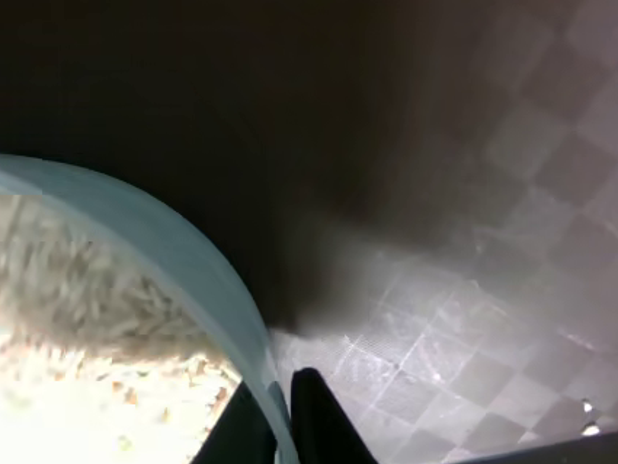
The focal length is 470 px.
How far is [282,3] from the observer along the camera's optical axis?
8.6 cm

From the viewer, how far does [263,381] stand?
78mm

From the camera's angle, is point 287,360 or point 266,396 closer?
point 266,396

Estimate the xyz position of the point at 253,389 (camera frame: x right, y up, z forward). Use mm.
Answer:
(-9, -25, 75)

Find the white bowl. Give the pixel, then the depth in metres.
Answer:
(124, 239), 0.072 metres

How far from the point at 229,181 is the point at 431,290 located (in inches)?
1.96

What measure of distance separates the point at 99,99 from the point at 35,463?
0.088 meters

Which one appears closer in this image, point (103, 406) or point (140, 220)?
point (140, 220)

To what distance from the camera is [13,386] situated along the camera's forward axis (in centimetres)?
10.2

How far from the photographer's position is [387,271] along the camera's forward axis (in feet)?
0.341

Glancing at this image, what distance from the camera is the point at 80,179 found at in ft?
0.274

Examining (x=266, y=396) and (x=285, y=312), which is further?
(x=285, y=312)

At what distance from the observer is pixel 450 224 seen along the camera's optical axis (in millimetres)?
101

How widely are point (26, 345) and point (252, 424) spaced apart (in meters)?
0.060

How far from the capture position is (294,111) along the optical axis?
92 millimetres

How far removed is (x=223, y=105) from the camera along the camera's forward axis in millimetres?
92

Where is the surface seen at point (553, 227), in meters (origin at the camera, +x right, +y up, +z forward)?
(0.050, 0.001, 0.101)
